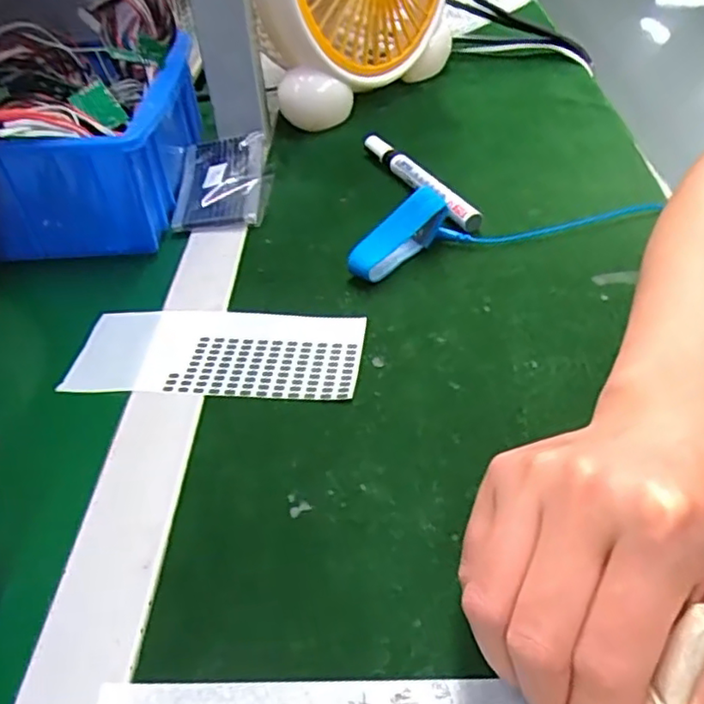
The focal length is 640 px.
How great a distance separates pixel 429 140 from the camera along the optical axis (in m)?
0.532

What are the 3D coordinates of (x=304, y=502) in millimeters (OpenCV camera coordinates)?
(-21, 66, 283)

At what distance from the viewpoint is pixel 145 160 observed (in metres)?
0.403

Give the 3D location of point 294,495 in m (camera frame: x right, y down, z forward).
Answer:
(-0.026, 0.064, 0.286)

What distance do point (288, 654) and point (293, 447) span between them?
0.315 ft

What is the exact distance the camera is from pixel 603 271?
0.392m

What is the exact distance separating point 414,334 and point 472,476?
9.8 cm

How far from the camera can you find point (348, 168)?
1.669 ft

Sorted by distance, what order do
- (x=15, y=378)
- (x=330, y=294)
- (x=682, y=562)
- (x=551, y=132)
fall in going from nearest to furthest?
(x=682, y=562) < (x=330, y=294) < (x=15, y=378) < (x=551, y=132)

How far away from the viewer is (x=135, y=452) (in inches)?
12.23

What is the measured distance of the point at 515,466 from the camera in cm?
21.9

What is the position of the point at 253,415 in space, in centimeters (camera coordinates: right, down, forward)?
(-5.0, 3.2, 32.3)

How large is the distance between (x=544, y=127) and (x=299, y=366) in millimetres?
340

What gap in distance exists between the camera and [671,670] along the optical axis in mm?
173

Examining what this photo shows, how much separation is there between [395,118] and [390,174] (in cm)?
10.7

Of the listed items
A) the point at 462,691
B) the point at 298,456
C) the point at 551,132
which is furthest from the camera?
the point at 551,132

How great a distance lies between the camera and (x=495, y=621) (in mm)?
195

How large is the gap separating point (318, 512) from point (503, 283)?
0.189 meters

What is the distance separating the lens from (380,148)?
0.497 m

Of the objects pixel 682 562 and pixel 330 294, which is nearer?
pixel 682 562

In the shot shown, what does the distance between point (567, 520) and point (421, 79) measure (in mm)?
541

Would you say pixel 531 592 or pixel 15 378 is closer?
pixel 531 592

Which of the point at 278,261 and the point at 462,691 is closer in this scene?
the point at 462,691
